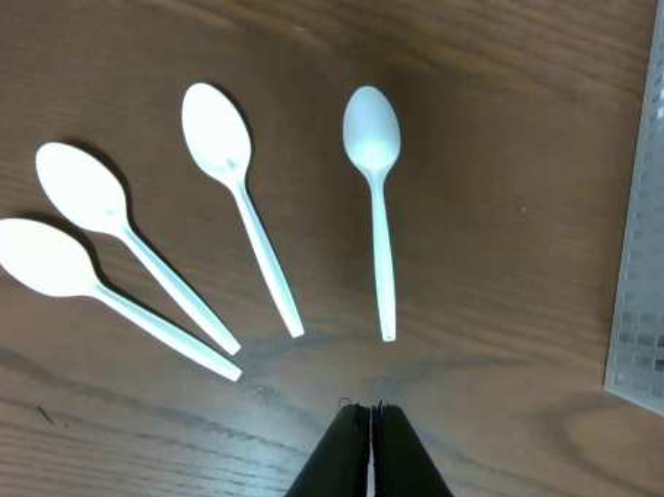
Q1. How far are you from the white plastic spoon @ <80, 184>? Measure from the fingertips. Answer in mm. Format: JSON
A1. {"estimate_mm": 275}

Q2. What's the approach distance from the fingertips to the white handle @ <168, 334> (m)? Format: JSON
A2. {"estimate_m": 0.171}

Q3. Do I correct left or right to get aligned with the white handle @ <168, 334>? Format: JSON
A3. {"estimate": "left"}

